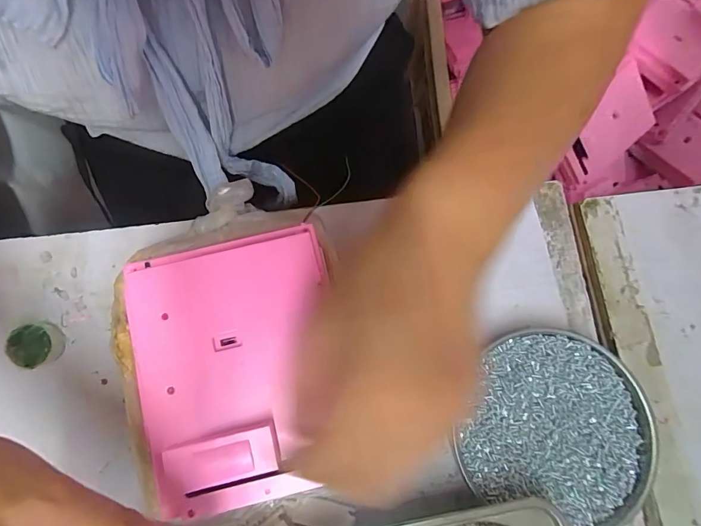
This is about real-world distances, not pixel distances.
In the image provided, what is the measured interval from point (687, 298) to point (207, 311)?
0.35 m

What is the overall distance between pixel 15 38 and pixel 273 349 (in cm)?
21.6

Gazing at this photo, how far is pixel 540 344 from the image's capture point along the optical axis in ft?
0.98

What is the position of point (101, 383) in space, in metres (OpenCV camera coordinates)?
(-0.185, 0.089, 0.276)

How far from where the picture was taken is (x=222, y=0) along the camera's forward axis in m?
0.19

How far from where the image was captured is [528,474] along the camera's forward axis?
0.28m

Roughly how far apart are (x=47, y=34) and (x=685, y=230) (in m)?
0.44

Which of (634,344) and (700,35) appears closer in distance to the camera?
(634,344)

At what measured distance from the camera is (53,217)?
0.75 metres

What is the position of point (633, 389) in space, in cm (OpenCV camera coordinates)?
(19.4, 8.9, 29.8)

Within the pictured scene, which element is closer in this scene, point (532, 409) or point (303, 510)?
point (303, 510)

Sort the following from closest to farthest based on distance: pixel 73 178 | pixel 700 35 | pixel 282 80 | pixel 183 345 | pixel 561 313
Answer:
1. pixel 183 345
2. pixel 282 80
3. pixel 561 313
4. pixel 700 35
5. pixel 73 178

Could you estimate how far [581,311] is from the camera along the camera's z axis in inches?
12.96

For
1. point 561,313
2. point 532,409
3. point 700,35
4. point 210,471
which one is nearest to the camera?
point 210,471

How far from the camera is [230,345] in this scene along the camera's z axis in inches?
9.34

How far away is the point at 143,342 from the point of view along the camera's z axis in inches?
9.20

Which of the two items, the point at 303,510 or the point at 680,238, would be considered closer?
the point at 303,510

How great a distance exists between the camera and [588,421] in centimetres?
29.8

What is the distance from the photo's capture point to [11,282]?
28.5 centimetres

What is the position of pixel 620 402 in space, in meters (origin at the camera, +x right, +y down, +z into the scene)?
(0.186, 0.099, 0.299)

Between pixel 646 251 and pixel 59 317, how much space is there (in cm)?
45.2

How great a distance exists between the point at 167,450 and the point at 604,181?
798mm

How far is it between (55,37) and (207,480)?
24.3 centimetres
